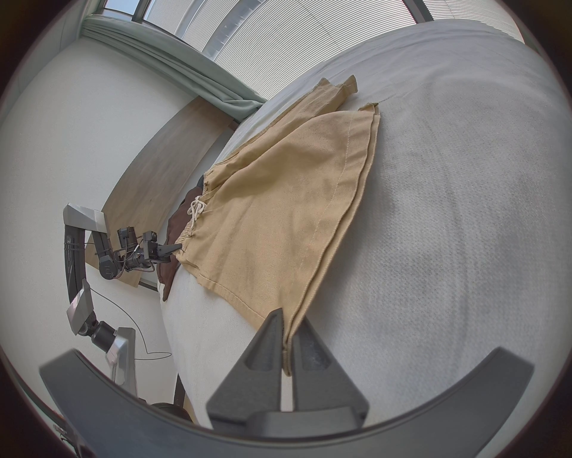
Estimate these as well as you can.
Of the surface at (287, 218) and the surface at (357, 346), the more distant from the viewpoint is the surface at (287, 218).
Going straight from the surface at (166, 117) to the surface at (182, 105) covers 18 centimeters.
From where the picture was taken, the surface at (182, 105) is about 88 centimeters away.
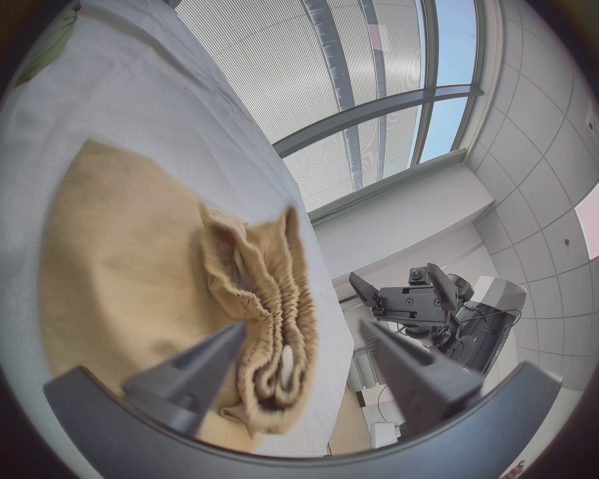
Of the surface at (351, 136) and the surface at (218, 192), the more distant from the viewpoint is the surface at (351, 136).
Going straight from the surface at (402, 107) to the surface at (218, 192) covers 170 centimeters.
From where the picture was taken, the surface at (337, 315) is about 72 centimeters away.
